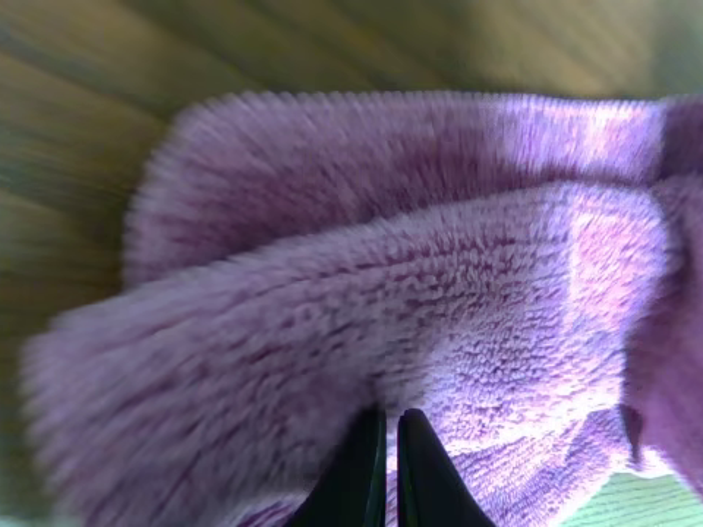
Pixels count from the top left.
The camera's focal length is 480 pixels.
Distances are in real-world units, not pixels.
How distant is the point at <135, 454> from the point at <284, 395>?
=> about 0.9 in
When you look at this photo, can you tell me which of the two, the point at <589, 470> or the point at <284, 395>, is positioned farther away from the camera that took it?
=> the point at <589, 470>
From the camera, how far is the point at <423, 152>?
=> about 3.9 in
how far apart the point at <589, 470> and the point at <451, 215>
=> about 3.4 in
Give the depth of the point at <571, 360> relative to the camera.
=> about 4.4 in
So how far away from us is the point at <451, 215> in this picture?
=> about 3.7 in
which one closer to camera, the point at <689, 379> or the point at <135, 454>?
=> the point at <135, 454>
